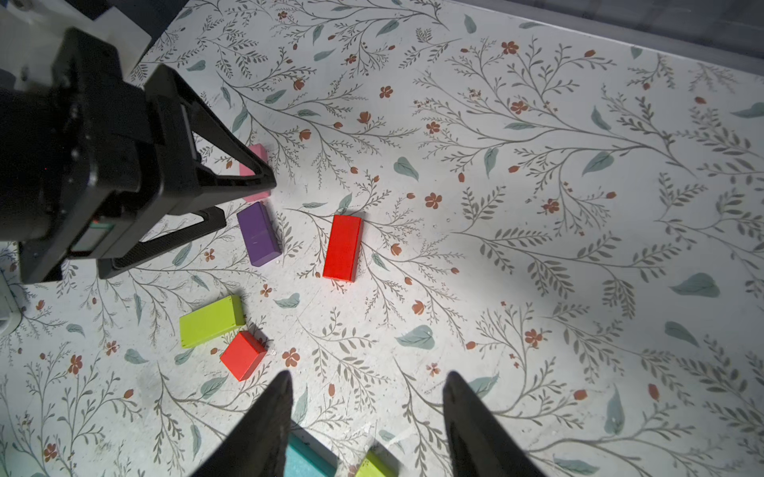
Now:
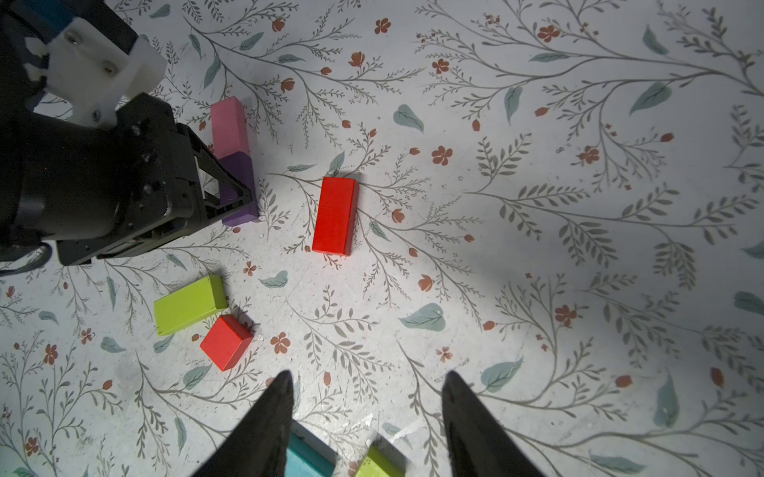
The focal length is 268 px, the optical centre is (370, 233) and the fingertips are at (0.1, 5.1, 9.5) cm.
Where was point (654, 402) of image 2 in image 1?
[605, 412]
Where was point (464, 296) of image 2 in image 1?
[450, 320]
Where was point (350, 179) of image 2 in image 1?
[356, 217]
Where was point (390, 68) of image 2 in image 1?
[392, 127]
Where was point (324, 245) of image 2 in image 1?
[333, 272]
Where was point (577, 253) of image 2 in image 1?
[543, 286]
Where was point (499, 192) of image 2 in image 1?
[480, 233]
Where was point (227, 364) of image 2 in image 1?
[243, 375]
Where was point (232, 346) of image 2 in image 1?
[248, 359]
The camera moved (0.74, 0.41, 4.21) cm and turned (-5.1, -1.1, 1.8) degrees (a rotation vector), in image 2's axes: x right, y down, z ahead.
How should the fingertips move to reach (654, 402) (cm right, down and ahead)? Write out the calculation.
Match in image 1: (605, 412)
Lens distortion: small
Without the rotation = (605, 412) rotated by (5.1, 1.1, -1.8) degrees = (607, 375)
Disparity in x = 607 − 654 = -47 px
Pixels from centre = 607 − 370 = 237 px
Depth = (focal length × move right − pixels from centre × move ahead) ÷ disparity = (268 × 0.74 − 237 × 4.21) ÷ (-47) = (198.32 − 997.77) ÷ (-47) = -799.45 ÷ (-47) = 17.0 cm
Right of the camera ≈ 18.1 cm
Down from the camera ≈ 10.0 cm
Offset = (right, down, depth) − fingertips = (18.1, 10.0, 17.0) − (0.1, 5.1, 9.5) = (18.0, 4.9, 7.5) cm
Between the fingers? no
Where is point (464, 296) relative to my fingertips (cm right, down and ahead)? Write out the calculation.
Match in image 1: (450, 320)
Lens distortion: small
Without the rotation = (450, 320) rotated by (5.1, 1.1, -1.8) degrees = (456, 292)
Disparity in x = 456 − 464 = -8 px, too small to triangulate
Estimated depth ≈ 20.3 cm
Right of the camera ≈ 7.1 cm
Down from the camera ≈ 4.5 cm
Offset = (right, down, depth) − fingertips = (7.1, 4.5, 20.3) − (0.1, 5.1, 9.5) = (7.0, -0.6, 10.8) cm
Between the fingers? no
